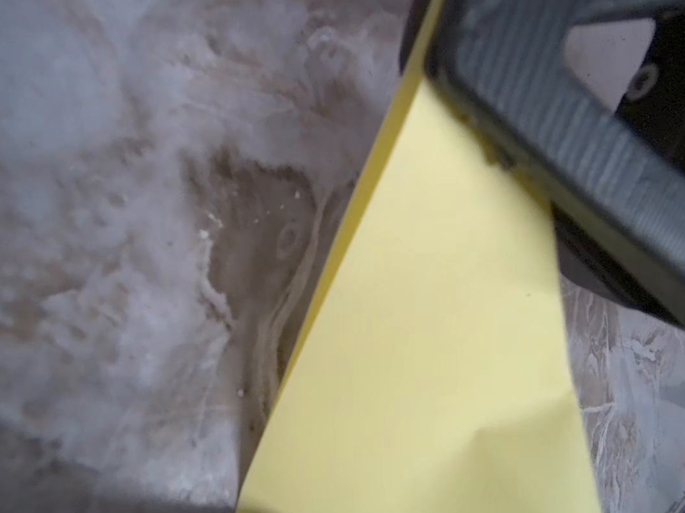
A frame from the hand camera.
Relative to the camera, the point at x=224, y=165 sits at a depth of 0.08 meters.
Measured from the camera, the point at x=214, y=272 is 0.08 meters away.
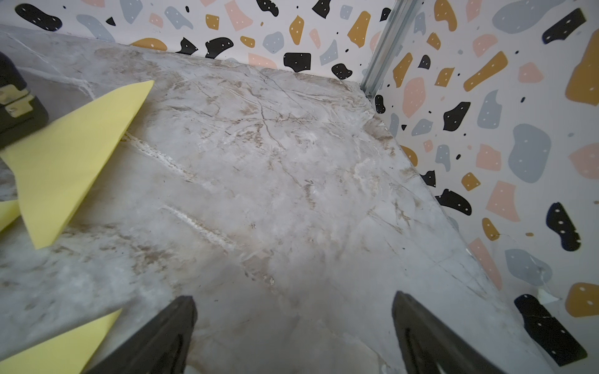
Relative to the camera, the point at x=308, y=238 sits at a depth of 0.19 meters.
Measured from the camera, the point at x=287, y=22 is 0.37 meters away.
